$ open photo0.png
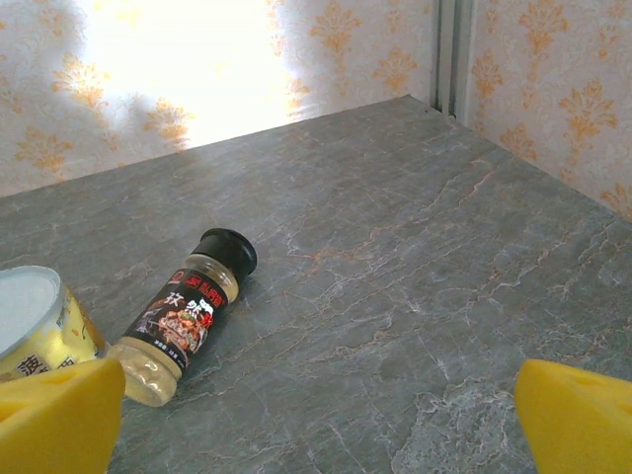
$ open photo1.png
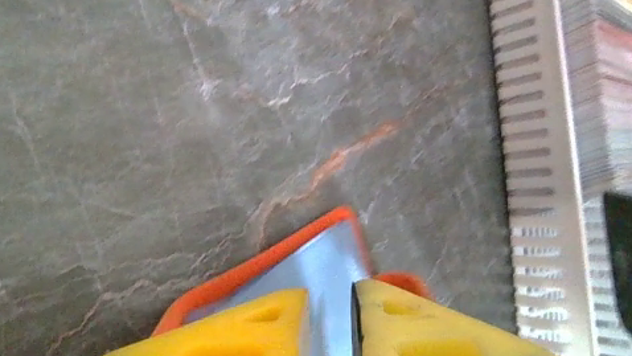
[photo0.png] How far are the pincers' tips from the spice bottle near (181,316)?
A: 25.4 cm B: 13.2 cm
B
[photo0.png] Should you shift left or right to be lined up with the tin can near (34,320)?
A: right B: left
B
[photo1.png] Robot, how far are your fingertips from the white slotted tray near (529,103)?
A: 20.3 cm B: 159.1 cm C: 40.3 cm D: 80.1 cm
A
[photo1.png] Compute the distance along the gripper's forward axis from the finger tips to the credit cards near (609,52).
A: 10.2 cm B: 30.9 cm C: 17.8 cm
C
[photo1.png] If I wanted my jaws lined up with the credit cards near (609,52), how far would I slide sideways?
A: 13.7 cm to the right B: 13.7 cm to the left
A
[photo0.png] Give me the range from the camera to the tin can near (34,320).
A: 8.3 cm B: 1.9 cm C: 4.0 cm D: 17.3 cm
D
